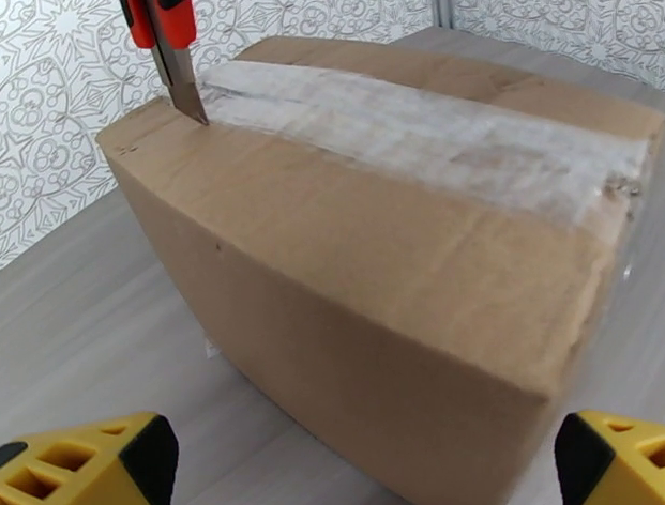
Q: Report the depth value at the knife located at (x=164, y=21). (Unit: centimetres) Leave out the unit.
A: 14.2
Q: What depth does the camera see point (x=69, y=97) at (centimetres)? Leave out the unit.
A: 44.0
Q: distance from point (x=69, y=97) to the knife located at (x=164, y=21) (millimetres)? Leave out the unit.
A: 401
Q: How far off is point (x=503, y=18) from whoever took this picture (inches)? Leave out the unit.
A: 25.4
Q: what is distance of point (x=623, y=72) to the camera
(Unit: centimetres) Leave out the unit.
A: 52.6
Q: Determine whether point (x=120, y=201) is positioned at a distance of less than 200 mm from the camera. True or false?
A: false
